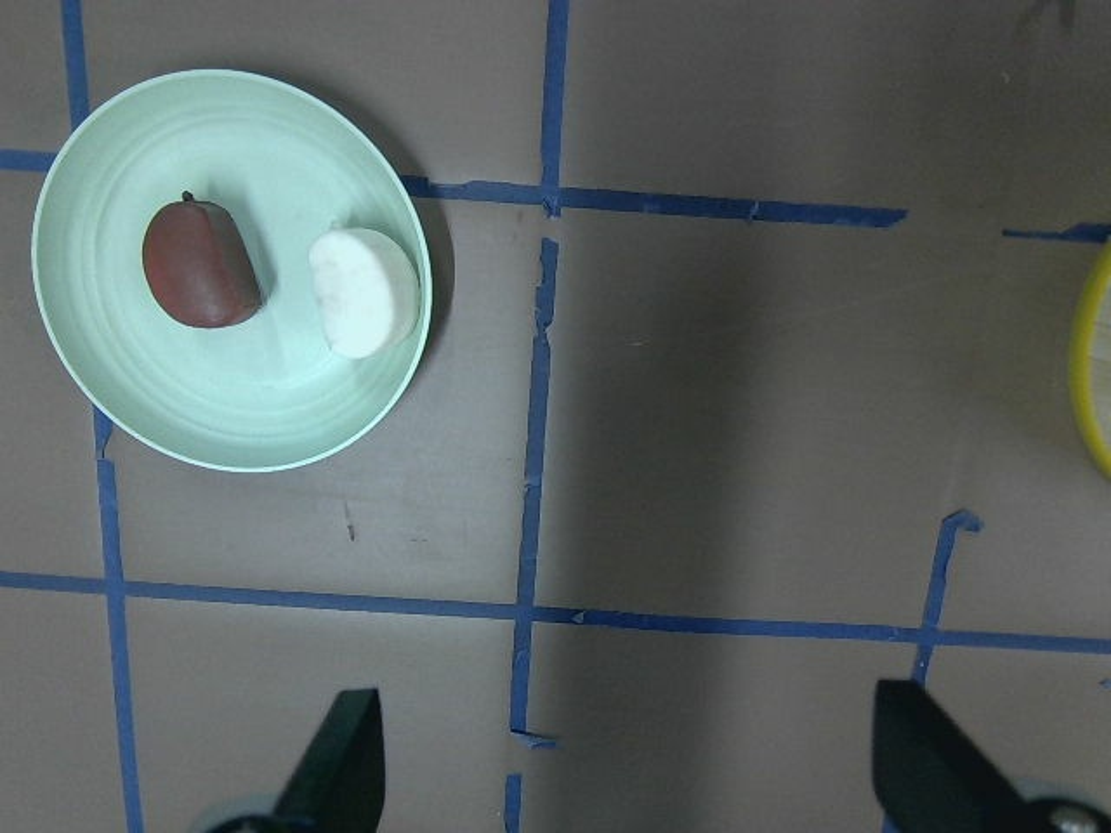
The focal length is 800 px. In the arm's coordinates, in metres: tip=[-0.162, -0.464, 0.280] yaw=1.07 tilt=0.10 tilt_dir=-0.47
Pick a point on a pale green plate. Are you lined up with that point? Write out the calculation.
Pale green plate: at (249, 398)
Spot straight below the gripper: (583, 411)
Gap right in the picture ~ -0.183 m
Gap up in the picture ~ 0.012 m
Picture right, in the arm's axes = (cos(yaw), sin(yaw)) = (cos(1.07), sin(1.07)) = (0.480, 0.877)
Picture up, in the arm's axes = (-sin(yaw), cos(yaw)) = (-0.877, 0.480)
Move = gap right * picture right + gap up * picture up = -0.183 * (0.480, 0.877) + 0.012 * (-0.877, 0.480) = (-0.098, -0.155) m
New position = tip + move = (-0.162, -0.464) + (-0.098, -0.155) = (-0.260, -0.619) m
Distance to move = sqrt((-0.098)**2 + (-0.155)**2) = 0.183 m
Lined up (within 0.02 m)? 0.183 >= 0.02, so no
